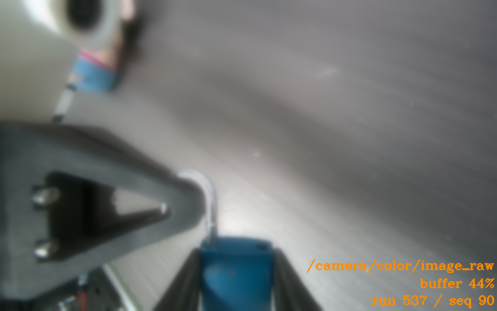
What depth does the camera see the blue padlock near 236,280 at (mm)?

79

